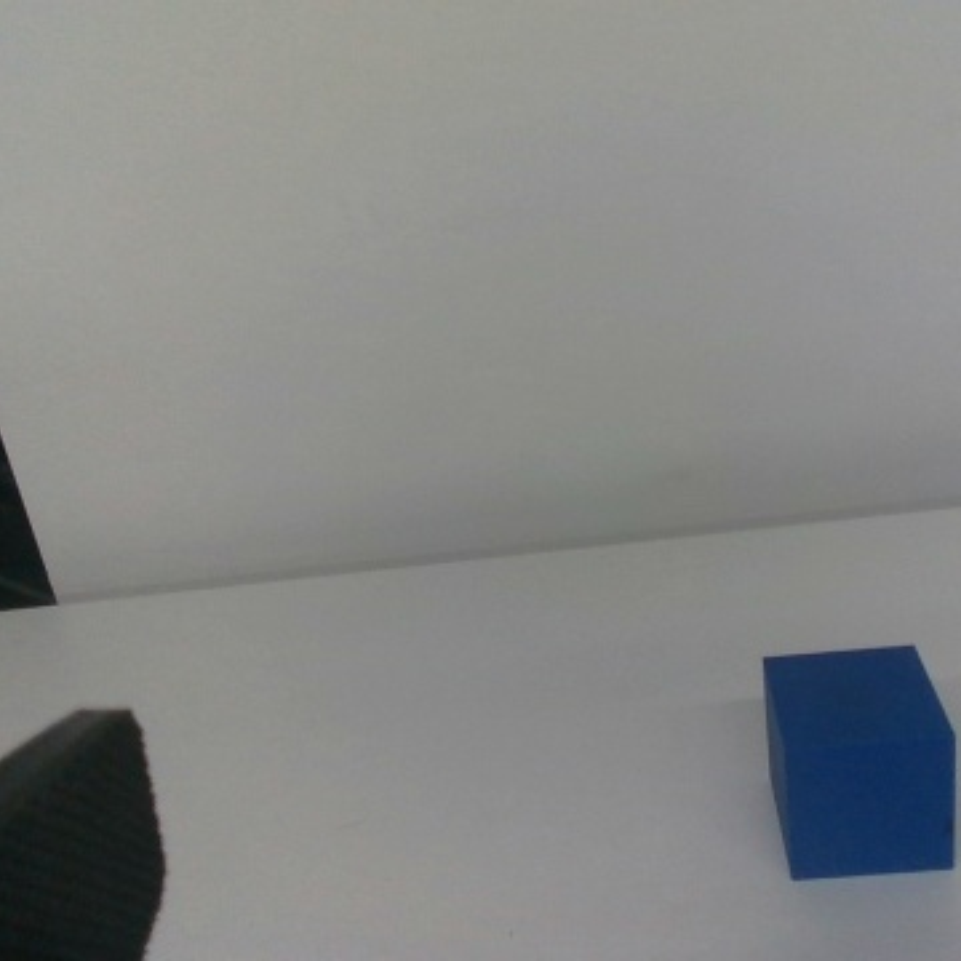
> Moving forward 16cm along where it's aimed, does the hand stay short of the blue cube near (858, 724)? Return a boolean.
true
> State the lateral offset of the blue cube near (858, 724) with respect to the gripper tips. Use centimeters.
right by 7.9cm
